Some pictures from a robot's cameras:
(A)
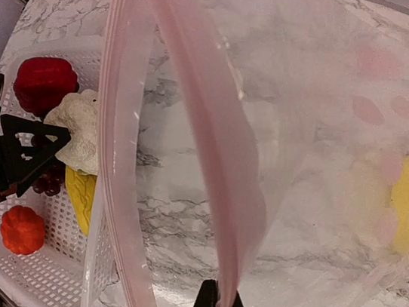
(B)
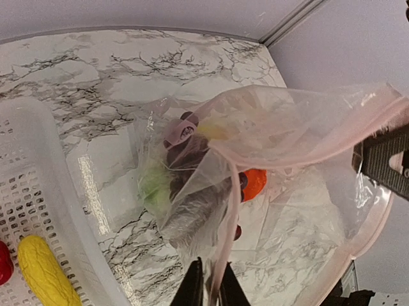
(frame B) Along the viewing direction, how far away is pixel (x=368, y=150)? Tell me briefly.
Maybe 8 cm.
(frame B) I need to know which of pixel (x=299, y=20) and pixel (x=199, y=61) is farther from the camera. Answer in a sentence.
That would be pixel (x=299, y=20).
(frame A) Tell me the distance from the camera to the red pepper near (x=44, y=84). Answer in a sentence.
The depth is 29 cm.
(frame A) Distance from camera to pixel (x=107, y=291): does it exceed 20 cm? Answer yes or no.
yes
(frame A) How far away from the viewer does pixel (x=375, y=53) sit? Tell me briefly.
About 28 cm from the camera.
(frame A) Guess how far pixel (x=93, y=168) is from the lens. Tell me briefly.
Around 29 cm.
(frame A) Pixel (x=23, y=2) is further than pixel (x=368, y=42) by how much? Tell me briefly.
Close to 26 cm.
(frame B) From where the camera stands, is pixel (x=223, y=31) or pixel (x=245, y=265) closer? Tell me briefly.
Closer: pixel (x=245, y=265)
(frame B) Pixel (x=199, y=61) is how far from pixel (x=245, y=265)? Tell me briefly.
41 cm or so.
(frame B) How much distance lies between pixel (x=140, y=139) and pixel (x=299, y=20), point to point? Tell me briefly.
~56 cm
